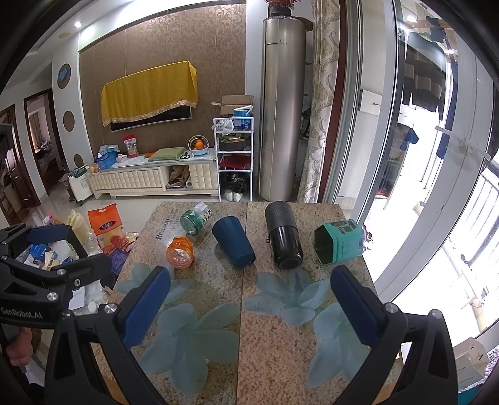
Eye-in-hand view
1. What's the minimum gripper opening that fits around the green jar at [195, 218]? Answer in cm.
That'd be about 6.0 cm.
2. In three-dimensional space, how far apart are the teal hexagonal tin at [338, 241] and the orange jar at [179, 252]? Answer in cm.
I get 34.4 cm.
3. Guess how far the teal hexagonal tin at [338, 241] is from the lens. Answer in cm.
Somewhere near 37.2 cm.
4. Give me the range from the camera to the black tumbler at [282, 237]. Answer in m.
Its depth is about 0.421 m.
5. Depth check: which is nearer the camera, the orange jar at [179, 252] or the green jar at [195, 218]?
The orange jar, I think.
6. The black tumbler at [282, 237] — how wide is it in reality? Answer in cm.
About 7.2 cm.
